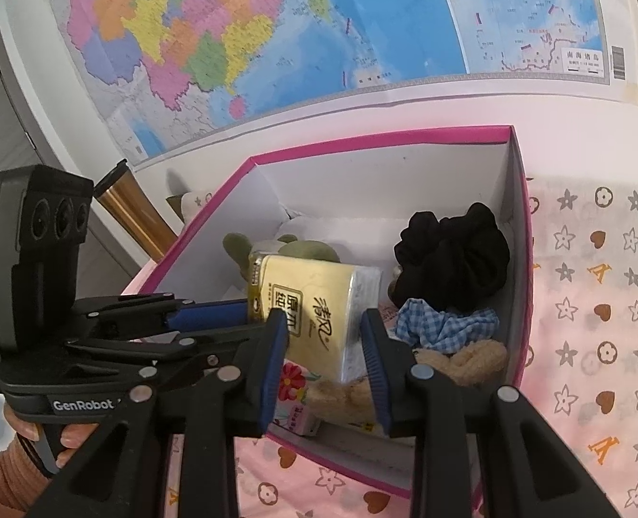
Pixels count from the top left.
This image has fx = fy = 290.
Point 505,398 lies at roughly 62 millimeters from the camera.
Depth comparison of point 312,337 and point 303,160: the farther is point 303,160.
Measured point to point, point 459,16 and point 303,160 are 217 millimeters apart.
The camera is separated from point 199,94 by 343 millimeters.
The z-distance from the camera to point 459,16 is 147 millimeters.
As the crow flies, point 271,381 to point 387,391 is 34 millimeters.
Measured in 3D, the distance from point 312,337 to point 505,398 is 87 millimeters.
Point 387,391 has a depth from the camera of 75 millimeters.
